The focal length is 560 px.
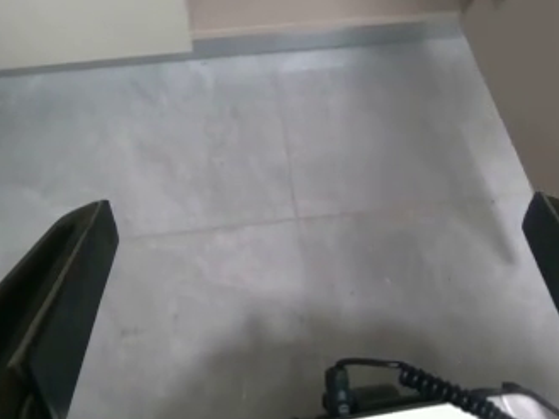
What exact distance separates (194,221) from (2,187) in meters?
0.29

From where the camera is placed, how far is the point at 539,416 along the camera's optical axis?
53.2 cm

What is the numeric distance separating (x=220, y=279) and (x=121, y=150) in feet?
0.81

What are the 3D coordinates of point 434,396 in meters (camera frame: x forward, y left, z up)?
(0.529, -0.153, -0.185)

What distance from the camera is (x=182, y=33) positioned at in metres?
0.74

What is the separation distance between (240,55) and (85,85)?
0.791ft

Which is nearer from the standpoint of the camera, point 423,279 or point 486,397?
point 486,397

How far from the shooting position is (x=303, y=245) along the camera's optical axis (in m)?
0.82

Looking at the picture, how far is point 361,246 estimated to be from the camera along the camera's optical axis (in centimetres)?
82.5

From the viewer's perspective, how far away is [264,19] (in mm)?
736

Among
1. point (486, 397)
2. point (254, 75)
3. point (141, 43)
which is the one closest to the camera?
point (486, 397)

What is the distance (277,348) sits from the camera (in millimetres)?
778

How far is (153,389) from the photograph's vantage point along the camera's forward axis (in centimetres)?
75.4

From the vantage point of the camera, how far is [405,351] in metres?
0.78

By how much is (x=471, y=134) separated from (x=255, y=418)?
555 mm

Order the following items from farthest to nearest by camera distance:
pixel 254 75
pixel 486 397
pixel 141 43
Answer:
pixel 254 75, pixel 141 43, pixel 486 397

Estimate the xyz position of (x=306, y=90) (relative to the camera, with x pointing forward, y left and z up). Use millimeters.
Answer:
(876, -43, 186)

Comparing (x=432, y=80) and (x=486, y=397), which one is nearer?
(x=486, y=397)

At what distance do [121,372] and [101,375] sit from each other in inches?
1.09

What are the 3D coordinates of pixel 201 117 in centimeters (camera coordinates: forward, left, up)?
(85.1, 12.0, 13.9)

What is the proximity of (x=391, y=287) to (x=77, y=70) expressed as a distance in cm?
58.0

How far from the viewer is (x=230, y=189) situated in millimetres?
835

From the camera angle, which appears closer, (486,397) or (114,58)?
(486,397)
